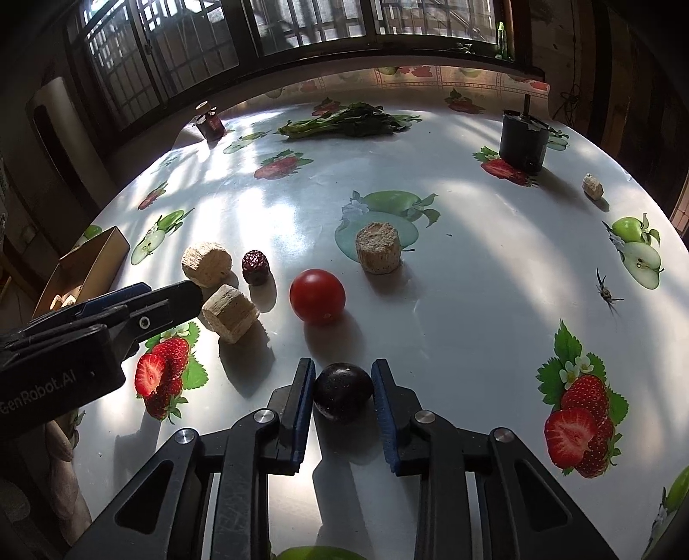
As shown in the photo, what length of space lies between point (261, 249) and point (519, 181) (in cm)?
25.8

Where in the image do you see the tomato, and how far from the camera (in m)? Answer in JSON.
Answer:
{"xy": [317, 295], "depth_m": 0.134}

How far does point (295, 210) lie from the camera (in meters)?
0.220

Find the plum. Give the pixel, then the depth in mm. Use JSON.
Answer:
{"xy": [343, 390], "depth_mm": 105}

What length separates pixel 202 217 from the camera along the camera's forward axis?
0.826 ft

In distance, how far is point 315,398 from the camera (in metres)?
0.109

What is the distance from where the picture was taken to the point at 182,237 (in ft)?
0.779

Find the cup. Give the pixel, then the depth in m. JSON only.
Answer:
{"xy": [522, 142], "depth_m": 0.196}

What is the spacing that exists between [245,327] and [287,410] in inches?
2.90

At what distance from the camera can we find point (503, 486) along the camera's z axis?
4.6 centimetres

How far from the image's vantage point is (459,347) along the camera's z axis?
0.127 meters

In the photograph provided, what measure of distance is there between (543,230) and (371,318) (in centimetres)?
16.3

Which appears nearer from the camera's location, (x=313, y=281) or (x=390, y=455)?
(x=390, y=455)

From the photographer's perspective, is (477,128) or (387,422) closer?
(387,422)

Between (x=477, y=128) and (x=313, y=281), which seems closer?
(x=313, y=281)

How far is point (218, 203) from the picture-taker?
0.858ft

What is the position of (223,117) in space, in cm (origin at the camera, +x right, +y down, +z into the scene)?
(-30.2, -46.4, 51.8)

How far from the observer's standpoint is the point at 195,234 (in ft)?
0.769

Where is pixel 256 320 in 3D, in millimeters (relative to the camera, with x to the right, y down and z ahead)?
(-52, 14, 160)

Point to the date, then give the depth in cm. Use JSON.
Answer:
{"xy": [256, 267], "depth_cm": 16.5}

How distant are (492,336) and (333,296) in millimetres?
90
